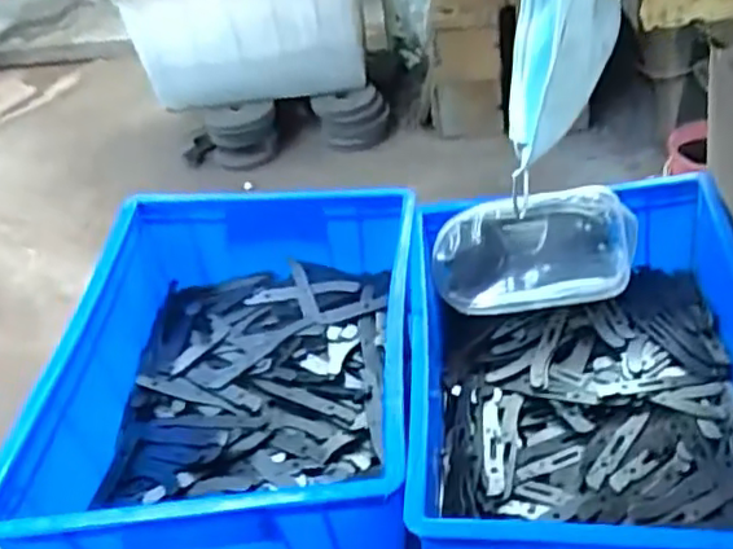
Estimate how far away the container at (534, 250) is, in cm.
75.4
